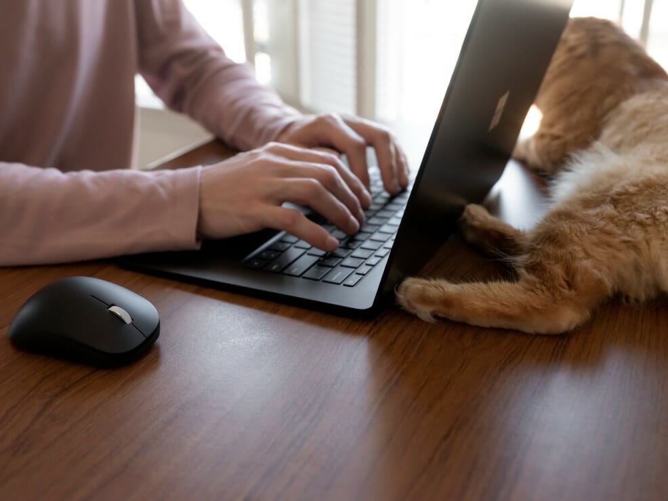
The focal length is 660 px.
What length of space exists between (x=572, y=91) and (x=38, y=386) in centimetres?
108

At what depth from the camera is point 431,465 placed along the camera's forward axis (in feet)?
1.66

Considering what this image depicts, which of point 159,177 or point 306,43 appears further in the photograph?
point 306,43

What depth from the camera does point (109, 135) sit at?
3.94 feet

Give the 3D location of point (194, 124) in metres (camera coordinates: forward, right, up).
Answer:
(2.55, -0.54, 0.49)

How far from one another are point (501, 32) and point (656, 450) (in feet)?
1.38

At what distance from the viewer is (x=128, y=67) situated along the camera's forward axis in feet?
3.83

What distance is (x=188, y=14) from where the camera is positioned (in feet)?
4.16

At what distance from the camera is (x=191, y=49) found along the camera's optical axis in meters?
1.26

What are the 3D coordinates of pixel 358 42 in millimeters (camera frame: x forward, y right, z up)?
(1990, 75, 628)

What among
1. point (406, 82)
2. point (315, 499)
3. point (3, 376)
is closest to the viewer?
point (315, 499)

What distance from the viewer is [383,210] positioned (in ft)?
3.07

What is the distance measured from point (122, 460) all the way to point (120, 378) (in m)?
0.11

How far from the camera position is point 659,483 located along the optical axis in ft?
1.61

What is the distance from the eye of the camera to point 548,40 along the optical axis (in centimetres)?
93

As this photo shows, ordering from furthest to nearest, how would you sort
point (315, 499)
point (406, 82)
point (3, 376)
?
point (406, 82), point (3, 376), point (315, 499)

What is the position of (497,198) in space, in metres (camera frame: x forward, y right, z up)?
(1.02, 0.25, 0.08)

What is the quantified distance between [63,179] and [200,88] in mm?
505

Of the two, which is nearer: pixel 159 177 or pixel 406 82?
pixel 159 177

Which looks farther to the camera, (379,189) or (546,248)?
(379,189)

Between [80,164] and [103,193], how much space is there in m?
0.42

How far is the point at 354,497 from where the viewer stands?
480 mm

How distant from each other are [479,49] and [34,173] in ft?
1.84
